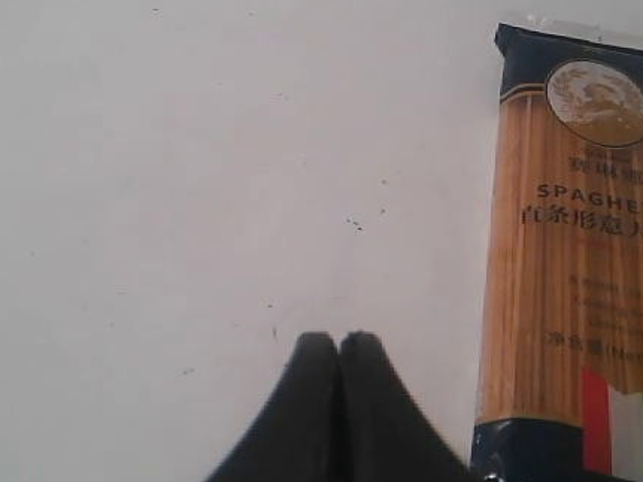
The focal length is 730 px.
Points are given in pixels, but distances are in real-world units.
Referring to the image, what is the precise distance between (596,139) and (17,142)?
0.892 ft

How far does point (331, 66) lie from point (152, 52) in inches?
4.01

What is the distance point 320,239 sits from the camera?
0.321 m

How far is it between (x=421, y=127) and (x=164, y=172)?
135 millimetres

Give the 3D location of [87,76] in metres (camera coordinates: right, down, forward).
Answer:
(-0.125, -0.088, 0.391)

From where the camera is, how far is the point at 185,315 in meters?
0.288

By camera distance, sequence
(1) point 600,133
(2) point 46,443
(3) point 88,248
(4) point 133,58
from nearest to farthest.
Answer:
(2) point 46,443, (3) point 88,248, (1) point 600,133, (4) point 133,58

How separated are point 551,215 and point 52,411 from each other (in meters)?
0.202

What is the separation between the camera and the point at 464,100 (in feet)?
1.319

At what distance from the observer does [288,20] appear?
447mm

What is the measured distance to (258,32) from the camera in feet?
1.428

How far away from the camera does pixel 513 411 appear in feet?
0.796

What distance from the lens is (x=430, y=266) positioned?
315 mm

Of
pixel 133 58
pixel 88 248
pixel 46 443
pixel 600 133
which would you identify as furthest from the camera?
pixel 133 58

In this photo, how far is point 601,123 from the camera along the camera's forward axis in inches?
13.60

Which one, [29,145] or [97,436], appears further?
[29,145]

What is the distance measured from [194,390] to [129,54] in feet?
0.728

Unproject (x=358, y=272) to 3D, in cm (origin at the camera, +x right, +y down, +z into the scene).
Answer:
(1.6, 1.3, 30.9)

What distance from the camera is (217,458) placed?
0.250 metres

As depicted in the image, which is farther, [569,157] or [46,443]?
[569,157]

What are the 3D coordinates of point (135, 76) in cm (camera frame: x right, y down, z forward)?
(-10.1, -8.9, 39.5)

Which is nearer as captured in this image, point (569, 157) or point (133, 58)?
point (569, 157)

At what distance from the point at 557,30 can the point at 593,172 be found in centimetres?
13.0
